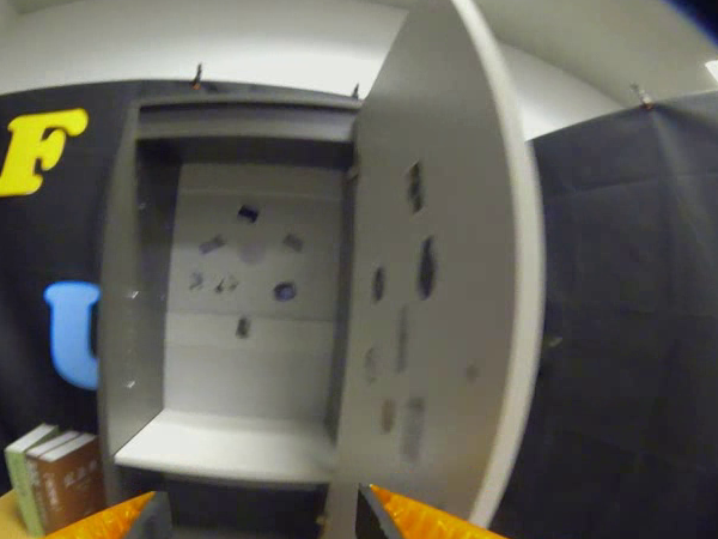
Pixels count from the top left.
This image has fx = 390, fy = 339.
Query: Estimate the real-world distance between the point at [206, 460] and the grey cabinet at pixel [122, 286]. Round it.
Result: approximately 31 cm
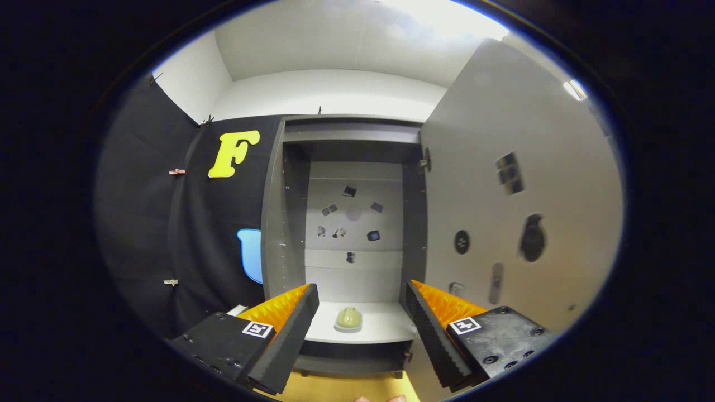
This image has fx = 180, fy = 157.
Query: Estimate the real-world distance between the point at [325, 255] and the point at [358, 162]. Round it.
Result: approximately 41 cm
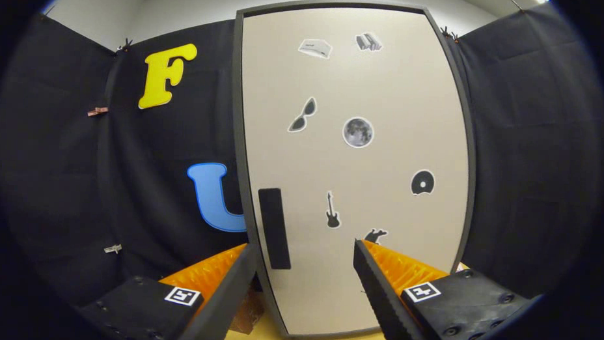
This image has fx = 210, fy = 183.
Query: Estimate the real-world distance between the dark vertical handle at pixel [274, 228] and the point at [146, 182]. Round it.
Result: approximately 77 cm
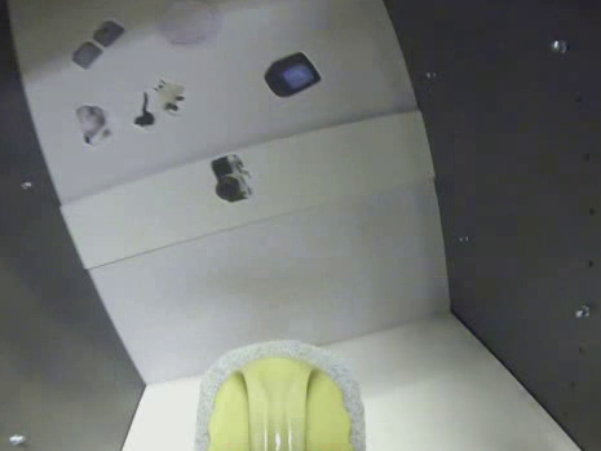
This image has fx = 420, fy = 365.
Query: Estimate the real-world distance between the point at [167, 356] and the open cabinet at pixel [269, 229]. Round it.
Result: approximately 18 cm
